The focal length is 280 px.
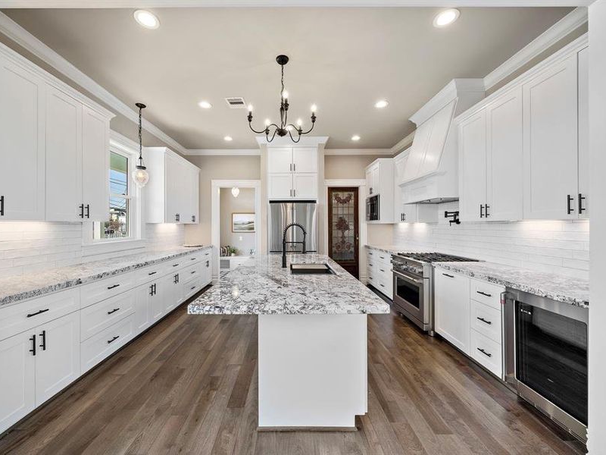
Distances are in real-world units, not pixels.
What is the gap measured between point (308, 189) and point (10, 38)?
391cm

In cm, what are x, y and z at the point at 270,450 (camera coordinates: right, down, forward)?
(-19, 128, 160)

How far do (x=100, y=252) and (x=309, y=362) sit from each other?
287cm

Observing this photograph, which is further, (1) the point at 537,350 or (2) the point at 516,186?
(2) the point at 516,186

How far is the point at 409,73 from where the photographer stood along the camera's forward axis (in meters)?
3.04

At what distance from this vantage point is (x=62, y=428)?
5.67 ft

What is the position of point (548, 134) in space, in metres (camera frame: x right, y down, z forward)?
(1.81, -0.69, 2.17)

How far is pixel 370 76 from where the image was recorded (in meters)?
3.07

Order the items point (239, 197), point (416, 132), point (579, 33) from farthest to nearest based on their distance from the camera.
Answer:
point (239, 197), point (416, 132), point (579, 33)

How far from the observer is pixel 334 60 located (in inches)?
108

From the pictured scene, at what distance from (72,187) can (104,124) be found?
0.85m

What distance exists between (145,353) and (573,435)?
3.40 meters

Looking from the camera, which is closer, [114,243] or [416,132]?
[114,243]

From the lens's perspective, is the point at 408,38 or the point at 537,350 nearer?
the point at 537,350

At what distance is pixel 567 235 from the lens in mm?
2355

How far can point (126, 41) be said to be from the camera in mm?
2356

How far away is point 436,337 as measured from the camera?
3.31 m

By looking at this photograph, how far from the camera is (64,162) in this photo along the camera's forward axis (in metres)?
2.34

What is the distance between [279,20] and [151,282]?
3.09 m

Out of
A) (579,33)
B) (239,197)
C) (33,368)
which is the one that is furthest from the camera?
(239,197)

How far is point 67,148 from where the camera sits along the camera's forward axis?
2383 millimetres

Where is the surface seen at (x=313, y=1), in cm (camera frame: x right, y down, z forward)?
(4, -102, 127)

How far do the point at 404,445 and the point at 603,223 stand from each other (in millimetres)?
1532
